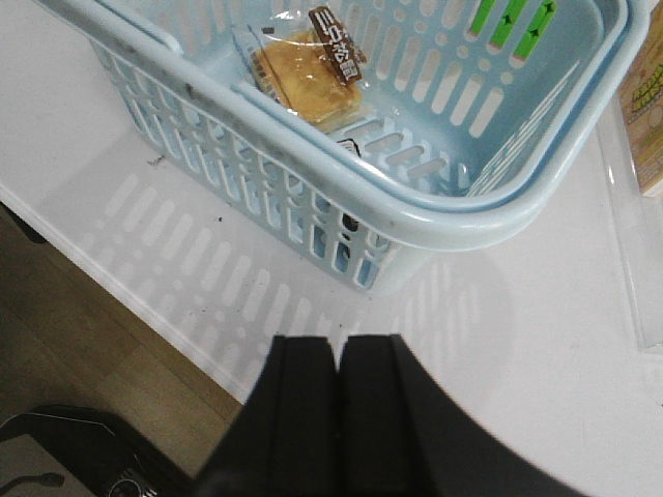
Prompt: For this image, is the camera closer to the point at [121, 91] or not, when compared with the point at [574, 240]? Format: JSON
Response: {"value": true}

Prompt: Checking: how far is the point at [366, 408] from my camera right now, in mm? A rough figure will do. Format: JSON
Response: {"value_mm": 88}

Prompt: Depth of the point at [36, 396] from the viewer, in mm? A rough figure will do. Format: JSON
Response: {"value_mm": 1059}

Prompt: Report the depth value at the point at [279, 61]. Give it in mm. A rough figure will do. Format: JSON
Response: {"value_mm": 402}

